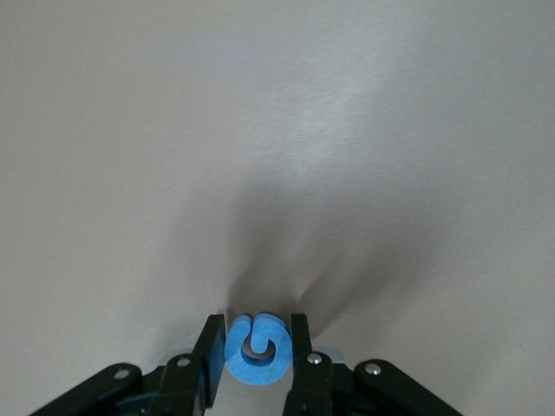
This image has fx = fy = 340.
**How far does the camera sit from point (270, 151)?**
155 millimetres.

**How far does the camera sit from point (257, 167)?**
156 millimetres.

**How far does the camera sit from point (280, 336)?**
148 millimetres.

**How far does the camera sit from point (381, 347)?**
155 millimetres.

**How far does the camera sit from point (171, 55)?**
157 millimetres.

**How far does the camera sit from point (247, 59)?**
154 millimetres.

